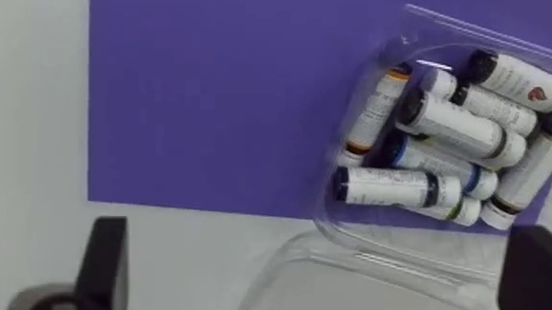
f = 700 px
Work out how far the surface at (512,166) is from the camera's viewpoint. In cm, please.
48.5
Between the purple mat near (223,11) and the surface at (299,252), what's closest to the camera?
purple mat near (223,11)
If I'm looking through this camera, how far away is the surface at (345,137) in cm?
46.6
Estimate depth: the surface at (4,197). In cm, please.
48.9
